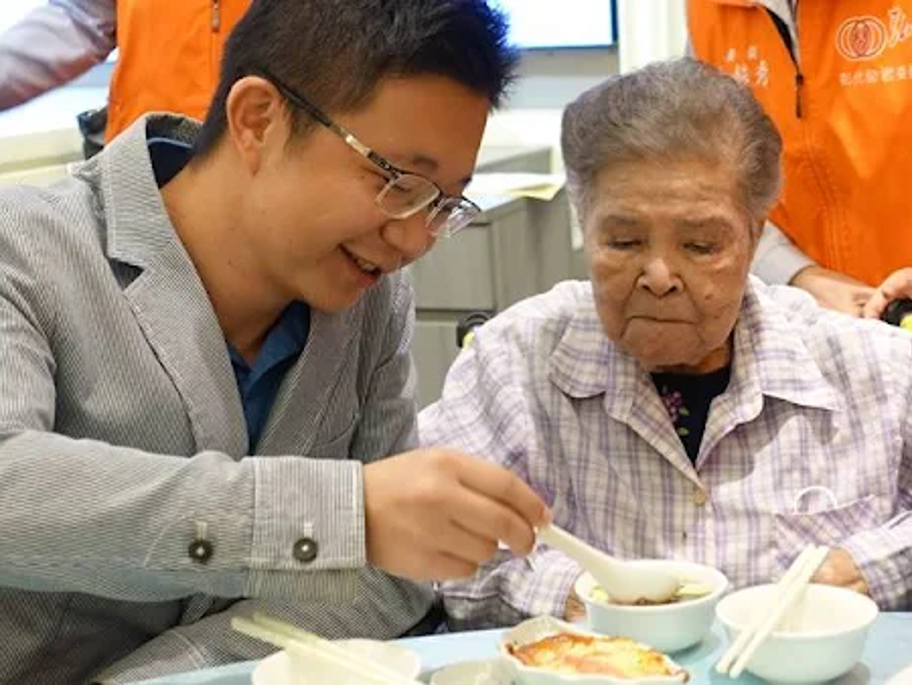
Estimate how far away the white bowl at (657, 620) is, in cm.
150.5
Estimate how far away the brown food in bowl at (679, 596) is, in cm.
157.2
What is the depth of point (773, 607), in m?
1.44
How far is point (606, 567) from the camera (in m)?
1.55
